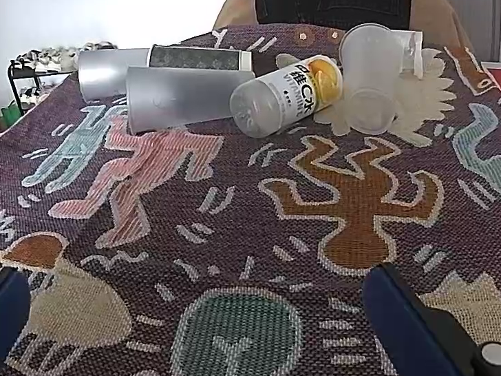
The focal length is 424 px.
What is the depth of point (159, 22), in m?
2.055
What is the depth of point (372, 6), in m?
0.682
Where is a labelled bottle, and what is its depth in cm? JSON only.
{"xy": [285, 95], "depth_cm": 43.5}
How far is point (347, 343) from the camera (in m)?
0.218
